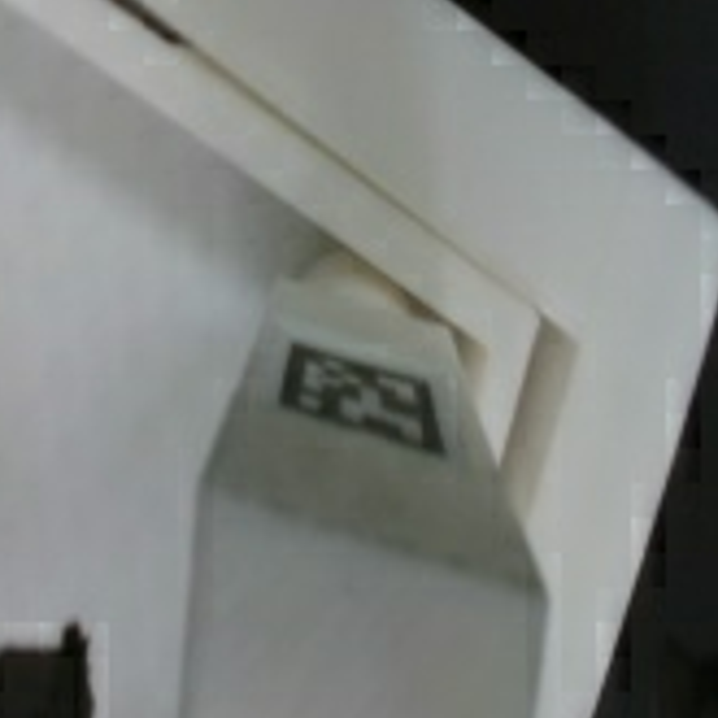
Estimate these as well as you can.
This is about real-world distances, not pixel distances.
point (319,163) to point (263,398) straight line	4 centimetres.
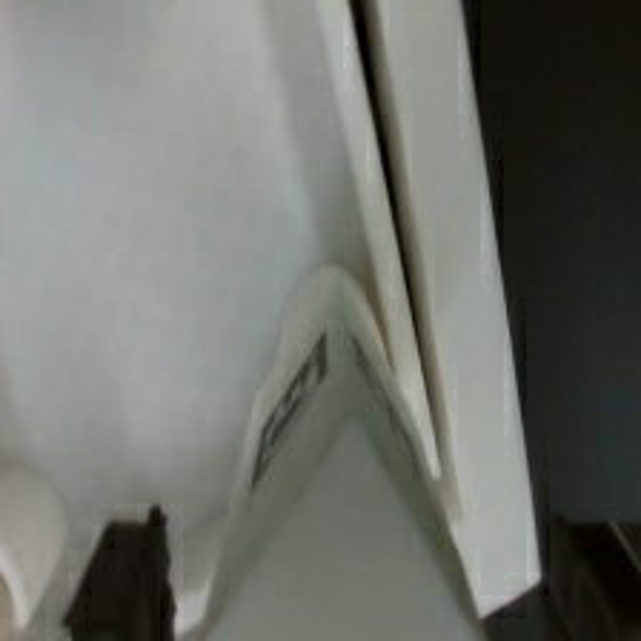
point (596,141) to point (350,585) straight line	14 centimetres.
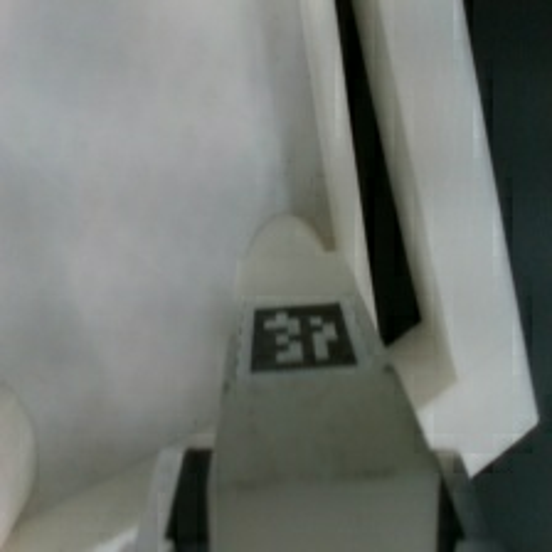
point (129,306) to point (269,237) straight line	5 centimetres.
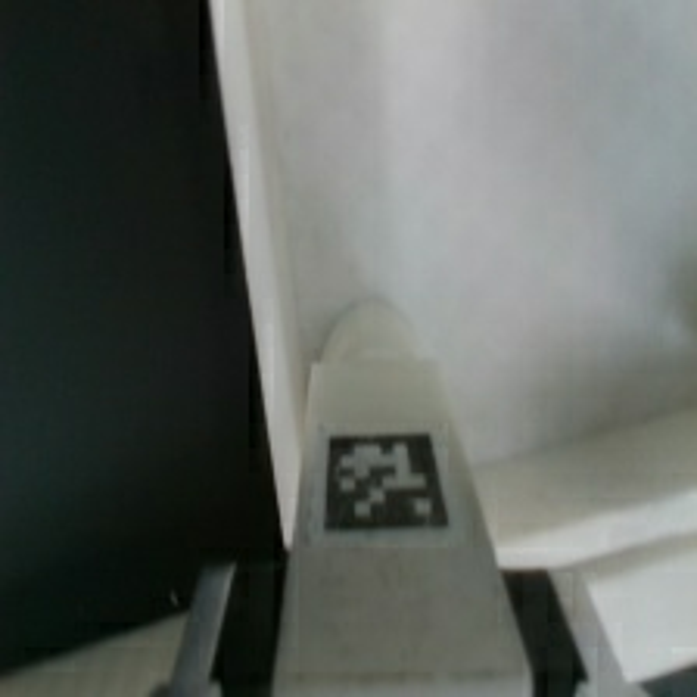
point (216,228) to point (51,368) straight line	6 centimetres.
